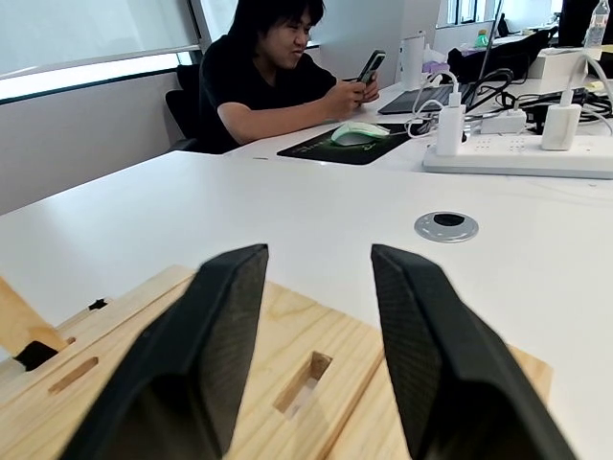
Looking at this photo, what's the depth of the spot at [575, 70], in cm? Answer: 88.1 cm
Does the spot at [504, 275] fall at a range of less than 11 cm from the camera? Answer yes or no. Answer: no
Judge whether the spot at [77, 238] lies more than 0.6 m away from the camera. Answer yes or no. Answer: no
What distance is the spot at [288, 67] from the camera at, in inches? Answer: 37.3 in
